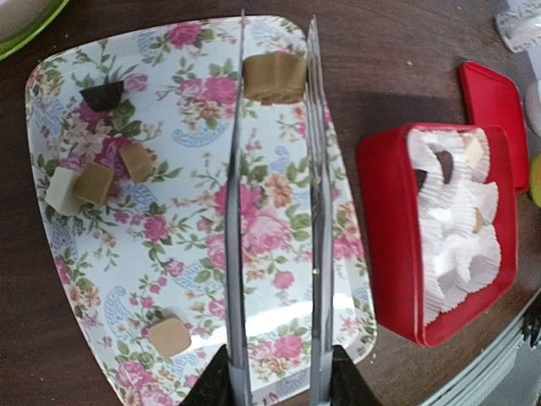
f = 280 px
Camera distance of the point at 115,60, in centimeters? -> 16.3
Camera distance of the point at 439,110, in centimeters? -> 27.6
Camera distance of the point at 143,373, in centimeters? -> 17.3
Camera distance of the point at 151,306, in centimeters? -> 17.6
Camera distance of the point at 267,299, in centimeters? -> 20.4
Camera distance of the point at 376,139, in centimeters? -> 21.4
